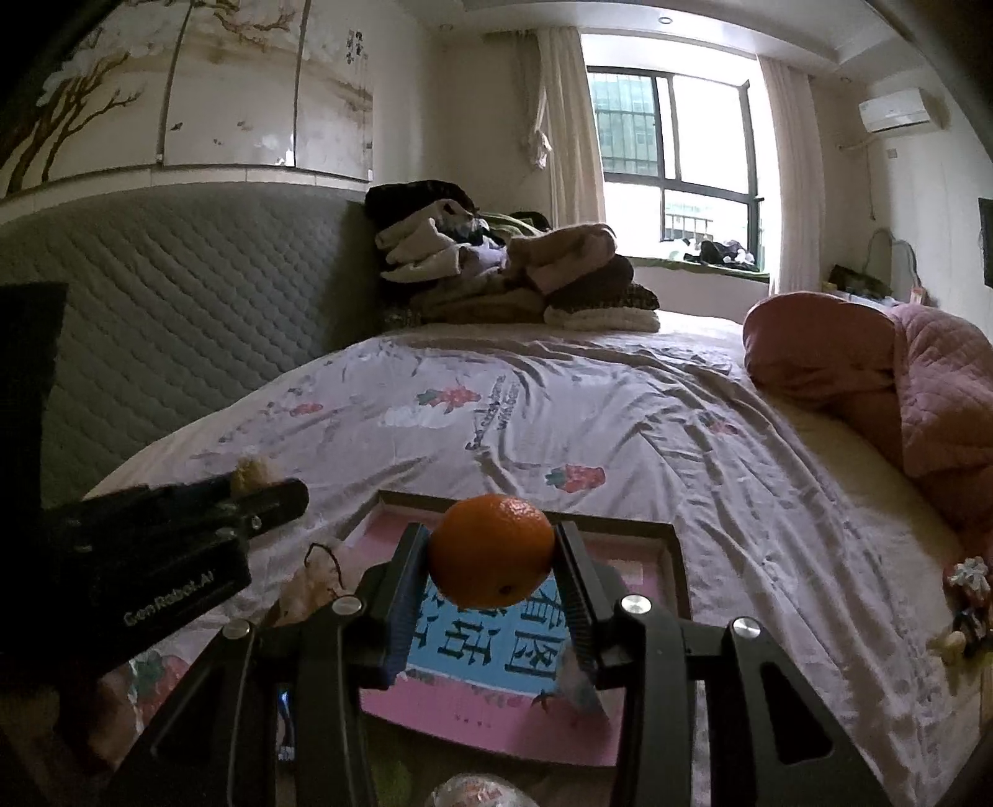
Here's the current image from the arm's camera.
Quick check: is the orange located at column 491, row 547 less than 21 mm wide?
No

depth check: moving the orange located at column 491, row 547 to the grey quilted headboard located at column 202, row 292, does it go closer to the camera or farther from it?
Farther

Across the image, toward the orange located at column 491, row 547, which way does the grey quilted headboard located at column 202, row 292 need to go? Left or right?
Right

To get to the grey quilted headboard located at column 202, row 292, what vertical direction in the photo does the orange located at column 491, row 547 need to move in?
Up

